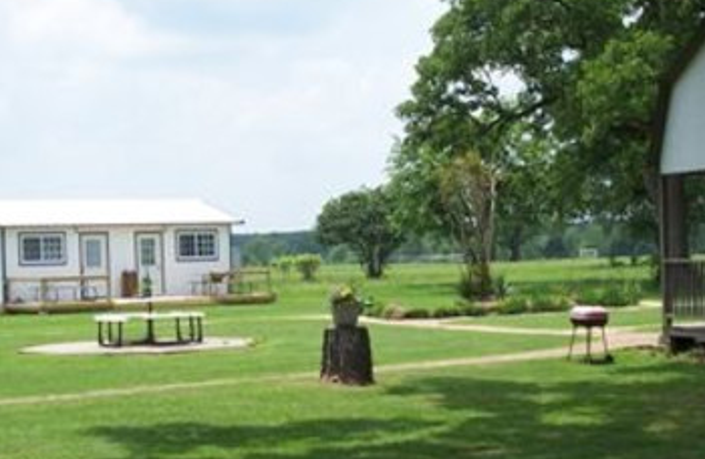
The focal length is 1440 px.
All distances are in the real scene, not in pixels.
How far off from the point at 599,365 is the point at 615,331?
23.0ft

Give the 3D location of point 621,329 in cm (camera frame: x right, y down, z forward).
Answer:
(515, 192, 2776)

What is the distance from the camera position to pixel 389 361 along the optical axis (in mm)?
22192

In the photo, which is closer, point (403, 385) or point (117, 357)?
point (403, 385)

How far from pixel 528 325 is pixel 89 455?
19.1 metres

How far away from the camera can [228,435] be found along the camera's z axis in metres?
13.7

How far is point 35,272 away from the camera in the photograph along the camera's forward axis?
156 feet

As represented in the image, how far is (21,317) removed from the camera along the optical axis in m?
43.8

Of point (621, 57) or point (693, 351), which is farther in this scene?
point (621, 57)

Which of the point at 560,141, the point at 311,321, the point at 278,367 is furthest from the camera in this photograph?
the point at 560,141

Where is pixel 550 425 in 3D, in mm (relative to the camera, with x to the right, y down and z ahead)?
(1890, 1874, 13750)

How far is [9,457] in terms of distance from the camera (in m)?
12.6

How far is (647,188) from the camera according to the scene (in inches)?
1699

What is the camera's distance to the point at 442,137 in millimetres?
45119

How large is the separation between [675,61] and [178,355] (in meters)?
9.46

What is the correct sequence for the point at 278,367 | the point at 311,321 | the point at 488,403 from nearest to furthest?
the point at 488,403, the point at 278,367, the point at 311,321

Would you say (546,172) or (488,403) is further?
(546,172)

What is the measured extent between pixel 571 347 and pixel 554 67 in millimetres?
22088

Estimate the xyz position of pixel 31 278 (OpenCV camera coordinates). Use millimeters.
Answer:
(-10613, 1632, 47434)

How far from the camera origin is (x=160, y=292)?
50.3 meters

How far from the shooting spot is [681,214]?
73.6ft

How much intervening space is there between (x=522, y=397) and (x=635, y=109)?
21.4m

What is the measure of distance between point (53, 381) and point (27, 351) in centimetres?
673
